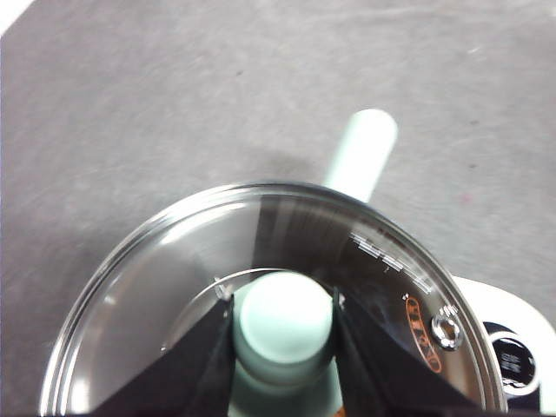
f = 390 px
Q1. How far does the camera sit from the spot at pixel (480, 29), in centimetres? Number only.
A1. 45

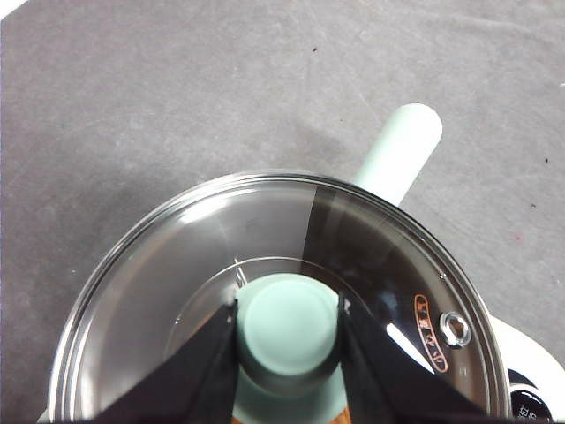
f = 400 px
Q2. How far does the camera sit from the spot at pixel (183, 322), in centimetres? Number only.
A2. 18

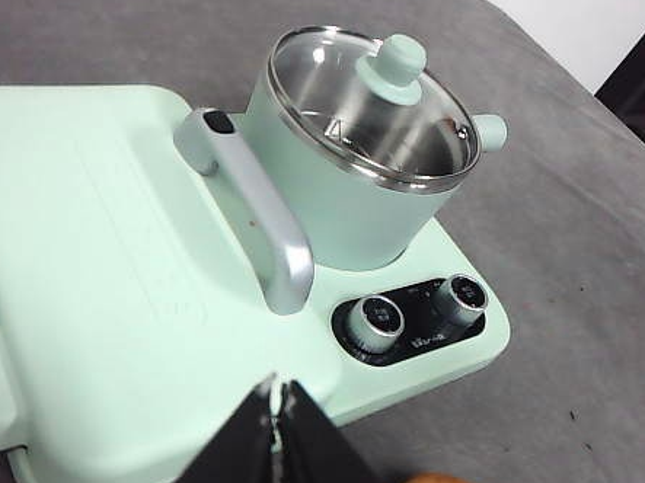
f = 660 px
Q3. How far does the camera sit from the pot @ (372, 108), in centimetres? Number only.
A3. 44

